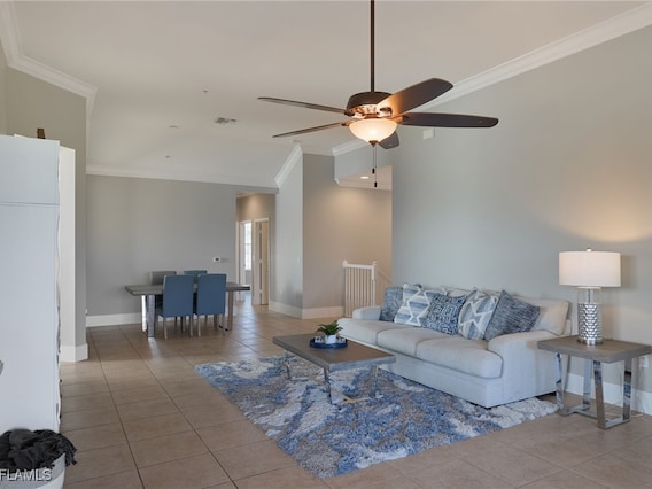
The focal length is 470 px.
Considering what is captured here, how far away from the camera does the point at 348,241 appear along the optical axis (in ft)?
29.1

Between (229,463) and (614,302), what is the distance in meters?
3.26

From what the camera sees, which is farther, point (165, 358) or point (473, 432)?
point (165, 358)

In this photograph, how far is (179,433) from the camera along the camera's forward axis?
11.1ft

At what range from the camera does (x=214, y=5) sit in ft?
11.4

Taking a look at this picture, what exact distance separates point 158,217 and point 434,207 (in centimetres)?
524

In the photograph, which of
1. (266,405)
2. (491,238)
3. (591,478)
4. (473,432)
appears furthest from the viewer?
(491,238)

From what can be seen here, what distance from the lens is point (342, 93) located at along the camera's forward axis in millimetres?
5430

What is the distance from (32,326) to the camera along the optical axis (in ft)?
7.68

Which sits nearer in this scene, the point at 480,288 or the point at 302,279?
the point at 480,288

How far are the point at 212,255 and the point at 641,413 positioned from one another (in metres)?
7.26

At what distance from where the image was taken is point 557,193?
426 cm

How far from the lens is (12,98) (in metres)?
4.63

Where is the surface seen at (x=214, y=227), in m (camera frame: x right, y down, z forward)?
(-2.15, -0.32, 9.08)

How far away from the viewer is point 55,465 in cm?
214

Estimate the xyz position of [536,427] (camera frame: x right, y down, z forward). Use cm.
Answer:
(153, 133, 335)

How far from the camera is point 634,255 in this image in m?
3.66

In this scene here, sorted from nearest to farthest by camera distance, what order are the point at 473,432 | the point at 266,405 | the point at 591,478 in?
the point at 591,478 < the point at 473,432 < the point at 266,405

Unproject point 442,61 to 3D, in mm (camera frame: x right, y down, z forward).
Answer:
(1134, -1781, 4511)

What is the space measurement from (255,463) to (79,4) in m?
3.49

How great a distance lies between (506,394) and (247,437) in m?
2.07

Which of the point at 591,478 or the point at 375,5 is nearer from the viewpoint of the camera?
the point at 591,478

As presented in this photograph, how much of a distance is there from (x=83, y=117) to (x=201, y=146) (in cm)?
266
